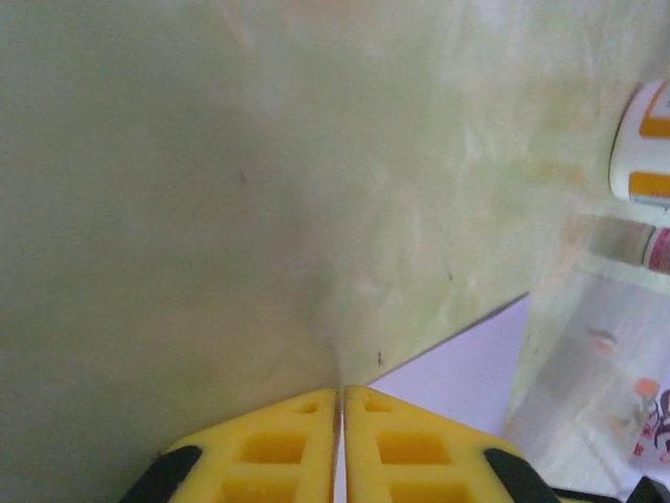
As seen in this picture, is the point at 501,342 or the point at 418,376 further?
the point at 501,342

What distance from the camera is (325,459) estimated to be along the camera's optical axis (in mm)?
61

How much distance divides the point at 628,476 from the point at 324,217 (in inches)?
30.43

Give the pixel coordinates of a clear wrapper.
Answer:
(602, 355)

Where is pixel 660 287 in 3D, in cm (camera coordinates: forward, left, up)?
(33.4, -26.7, -3.0)

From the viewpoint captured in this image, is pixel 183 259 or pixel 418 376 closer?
pixel 183 259

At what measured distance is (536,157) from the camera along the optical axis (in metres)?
0.12

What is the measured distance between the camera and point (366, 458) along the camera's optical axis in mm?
61

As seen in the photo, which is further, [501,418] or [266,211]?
[501,418]

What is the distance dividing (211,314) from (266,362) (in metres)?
0.02

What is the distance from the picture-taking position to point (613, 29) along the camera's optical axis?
0.14 m

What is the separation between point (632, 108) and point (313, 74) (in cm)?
15.5

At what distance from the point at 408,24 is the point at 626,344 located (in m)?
0.33

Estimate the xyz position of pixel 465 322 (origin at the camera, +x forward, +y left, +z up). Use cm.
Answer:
(12.4, -3.9, -2.1)

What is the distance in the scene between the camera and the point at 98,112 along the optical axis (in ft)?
0.16

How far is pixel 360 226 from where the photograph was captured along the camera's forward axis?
0.272 ft

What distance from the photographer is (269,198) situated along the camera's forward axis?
0.07 metres

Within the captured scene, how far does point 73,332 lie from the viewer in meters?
0.05
